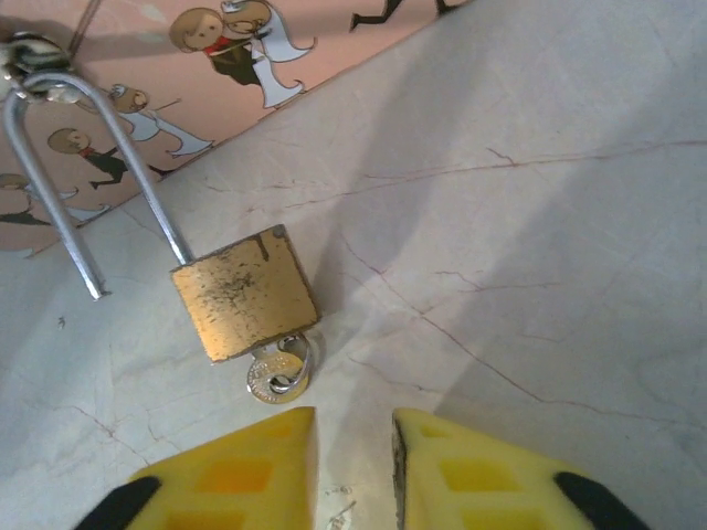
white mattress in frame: No.
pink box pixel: (x=166, y=99)
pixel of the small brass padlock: (x=242, y=292)
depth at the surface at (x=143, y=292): 5.9 inches.
